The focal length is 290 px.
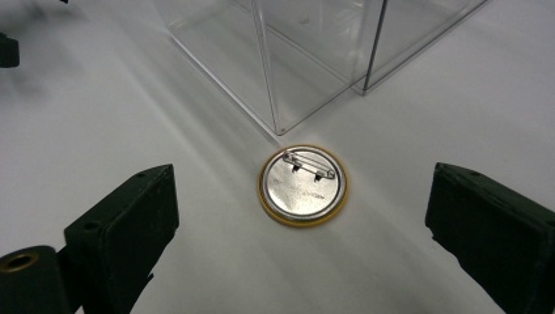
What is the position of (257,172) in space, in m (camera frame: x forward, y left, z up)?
(0.150, 0.010, -0.008)

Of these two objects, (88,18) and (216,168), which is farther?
(88,18)

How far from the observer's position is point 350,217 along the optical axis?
13.2cm

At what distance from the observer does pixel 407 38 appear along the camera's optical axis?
18.9 centimetres

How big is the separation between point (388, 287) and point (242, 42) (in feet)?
0.587

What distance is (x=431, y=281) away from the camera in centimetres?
11.5

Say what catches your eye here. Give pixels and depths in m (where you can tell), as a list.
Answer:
- clear plastic box [314,52]
- round metal-backed pin badge [303,186]: 0.140 m

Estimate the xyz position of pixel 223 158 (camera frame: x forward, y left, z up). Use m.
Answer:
(0.156, 0.029, -0.001)

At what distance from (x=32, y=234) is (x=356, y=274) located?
16.0cm

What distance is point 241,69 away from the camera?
0.631 feet

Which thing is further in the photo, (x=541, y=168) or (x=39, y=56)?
(x=39, y=56)

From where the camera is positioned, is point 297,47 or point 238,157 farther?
point 297,47

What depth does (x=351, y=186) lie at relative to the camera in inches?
5.53

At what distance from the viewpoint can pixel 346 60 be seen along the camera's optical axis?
0.185m

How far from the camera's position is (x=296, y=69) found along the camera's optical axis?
18.6 centimetres

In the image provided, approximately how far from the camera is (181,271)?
0.127 meters

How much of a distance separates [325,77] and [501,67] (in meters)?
0.106

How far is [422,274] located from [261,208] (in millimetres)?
75
